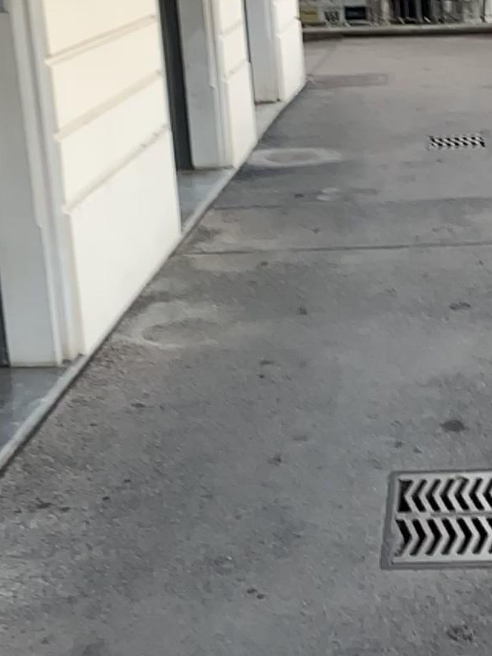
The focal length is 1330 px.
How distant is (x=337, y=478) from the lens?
388 centimetres

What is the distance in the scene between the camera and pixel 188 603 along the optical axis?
329 cm

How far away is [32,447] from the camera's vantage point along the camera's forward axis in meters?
4.26

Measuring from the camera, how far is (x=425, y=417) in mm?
4255

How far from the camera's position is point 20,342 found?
491cm
